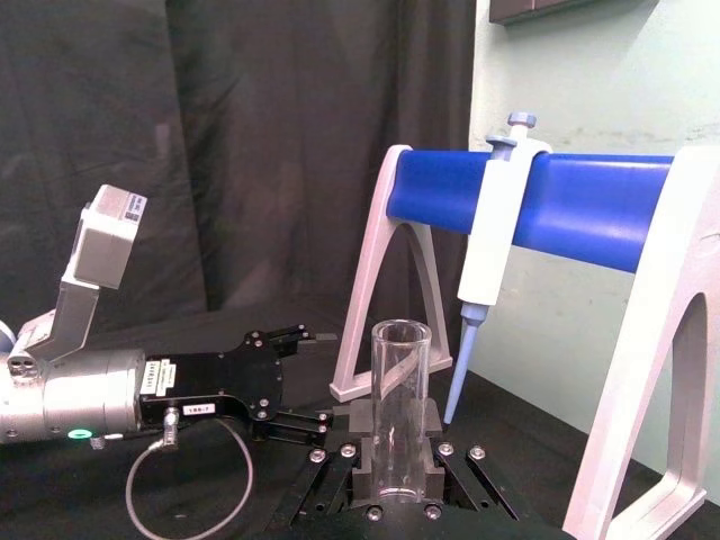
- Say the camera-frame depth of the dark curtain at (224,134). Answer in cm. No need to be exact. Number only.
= 69
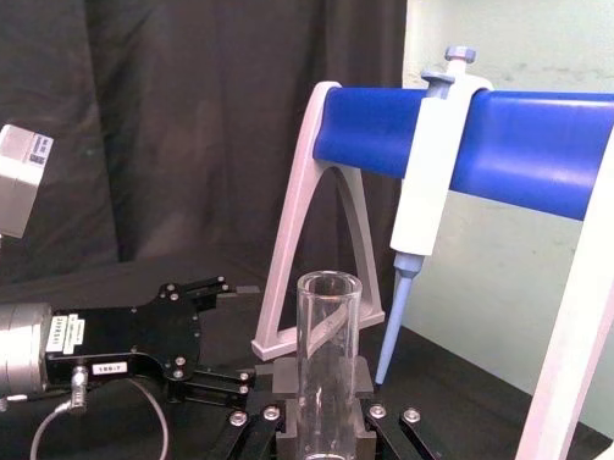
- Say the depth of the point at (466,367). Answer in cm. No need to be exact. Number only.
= 50
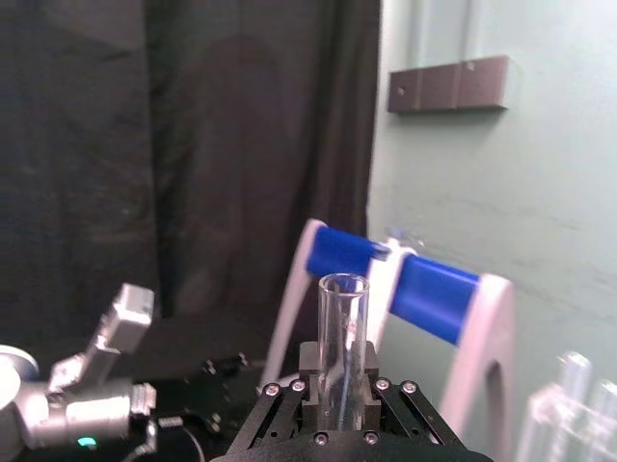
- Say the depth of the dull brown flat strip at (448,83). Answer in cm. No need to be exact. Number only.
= 74
